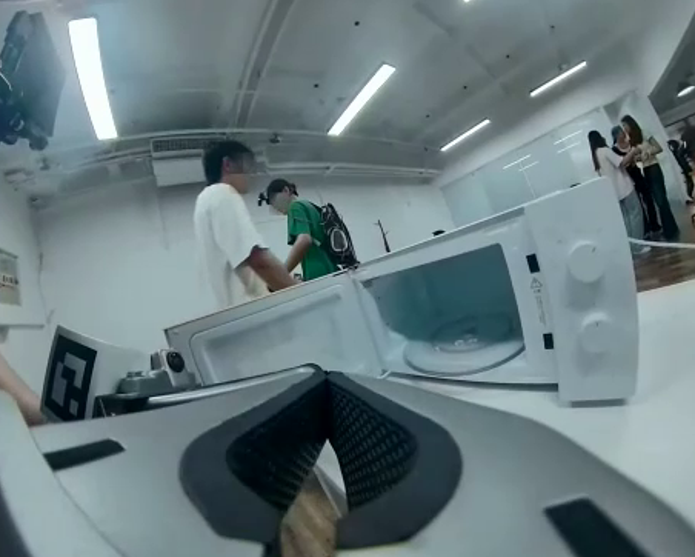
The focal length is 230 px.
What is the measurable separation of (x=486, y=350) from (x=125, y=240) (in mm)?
3517

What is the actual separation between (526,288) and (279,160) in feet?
12.625

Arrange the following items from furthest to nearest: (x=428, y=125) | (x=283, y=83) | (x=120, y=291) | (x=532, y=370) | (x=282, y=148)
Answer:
(x=428, y=125), (x=282, y=148), (x=283, y=83), (x=120, y=291), (x=532, y=370)

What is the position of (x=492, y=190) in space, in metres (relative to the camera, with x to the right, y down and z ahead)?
(3.416, -1.994, 4.754)

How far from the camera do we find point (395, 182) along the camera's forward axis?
5234 millimetres

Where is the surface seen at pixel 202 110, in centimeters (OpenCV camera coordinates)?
(-178.2, -208.2, 213.0)

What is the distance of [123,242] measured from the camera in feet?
6.956

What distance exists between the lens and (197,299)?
8.468 feet

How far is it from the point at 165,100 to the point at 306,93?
1956 millimetres

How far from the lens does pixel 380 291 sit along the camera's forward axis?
1.703ft

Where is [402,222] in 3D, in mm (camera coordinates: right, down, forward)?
(1229, -1241, 5039)

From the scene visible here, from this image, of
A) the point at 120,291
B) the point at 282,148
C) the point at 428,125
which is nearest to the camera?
the point at 120,291

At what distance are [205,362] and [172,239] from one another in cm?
306.5

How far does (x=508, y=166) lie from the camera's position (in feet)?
14.304

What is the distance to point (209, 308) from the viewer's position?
265.5 cm

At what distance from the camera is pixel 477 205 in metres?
5.111

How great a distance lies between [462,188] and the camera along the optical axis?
532.5cm

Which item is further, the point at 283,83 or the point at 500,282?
the point at 283,83

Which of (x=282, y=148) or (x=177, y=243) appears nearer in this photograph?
(x=177, y=243)

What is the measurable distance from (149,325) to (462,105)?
6958 mm

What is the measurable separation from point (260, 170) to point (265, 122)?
0.808 metres

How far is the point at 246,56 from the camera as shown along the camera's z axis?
1.704 metres

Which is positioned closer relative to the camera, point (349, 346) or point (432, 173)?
point (349, 346)
